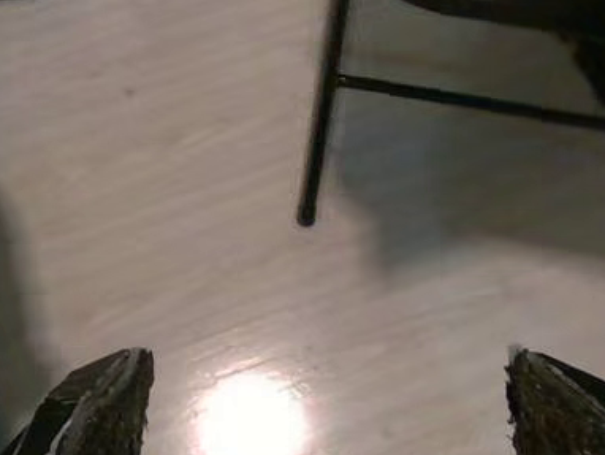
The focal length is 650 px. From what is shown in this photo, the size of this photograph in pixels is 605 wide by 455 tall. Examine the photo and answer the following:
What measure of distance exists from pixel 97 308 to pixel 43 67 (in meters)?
0.34

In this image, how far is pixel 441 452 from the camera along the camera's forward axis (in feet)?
2.45

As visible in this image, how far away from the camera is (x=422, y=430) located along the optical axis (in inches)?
29.87

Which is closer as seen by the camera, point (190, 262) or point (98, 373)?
point (98, 373)

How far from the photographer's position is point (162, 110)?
854 mm

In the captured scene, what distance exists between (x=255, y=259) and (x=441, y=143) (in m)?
0.30

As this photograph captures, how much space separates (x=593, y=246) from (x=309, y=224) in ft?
1.22

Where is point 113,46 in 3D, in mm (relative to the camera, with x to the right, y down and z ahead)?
(-256, -244, 878)

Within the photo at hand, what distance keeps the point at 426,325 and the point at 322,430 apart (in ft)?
0.61

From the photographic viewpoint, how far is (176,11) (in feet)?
2.94

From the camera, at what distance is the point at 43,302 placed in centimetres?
80.2

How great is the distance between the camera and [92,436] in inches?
3.21

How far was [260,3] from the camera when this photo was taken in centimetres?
90.4

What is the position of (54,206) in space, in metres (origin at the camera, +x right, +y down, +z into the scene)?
(-0.320, -0.027, 0.819)

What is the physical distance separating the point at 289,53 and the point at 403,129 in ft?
0.61

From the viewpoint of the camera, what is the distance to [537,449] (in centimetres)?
10.0

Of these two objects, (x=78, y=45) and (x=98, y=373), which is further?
(x=78, y=45)

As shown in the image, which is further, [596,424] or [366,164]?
[366,164]

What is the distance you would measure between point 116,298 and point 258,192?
0.23 metres

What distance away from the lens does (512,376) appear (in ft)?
0.37

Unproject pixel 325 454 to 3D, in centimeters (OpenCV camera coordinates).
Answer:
(2.7, 26.2, 74.1)
